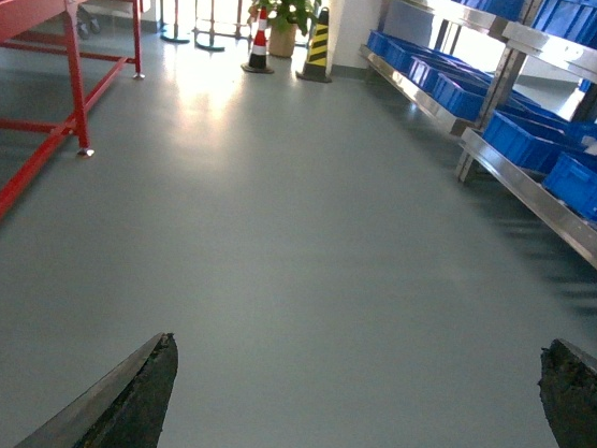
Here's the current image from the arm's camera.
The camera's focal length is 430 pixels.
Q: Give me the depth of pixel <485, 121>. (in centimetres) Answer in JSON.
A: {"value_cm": 250.8}
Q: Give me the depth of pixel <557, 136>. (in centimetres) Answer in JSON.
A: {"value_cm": 230.4}
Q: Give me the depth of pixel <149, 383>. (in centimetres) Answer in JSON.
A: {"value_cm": 8.3}
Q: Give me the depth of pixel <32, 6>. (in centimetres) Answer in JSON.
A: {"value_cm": 142.2}
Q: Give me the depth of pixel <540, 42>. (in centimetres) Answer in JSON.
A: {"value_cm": 194.5}
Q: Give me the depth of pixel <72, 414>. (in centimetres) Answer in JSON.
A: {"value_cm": 7.2}
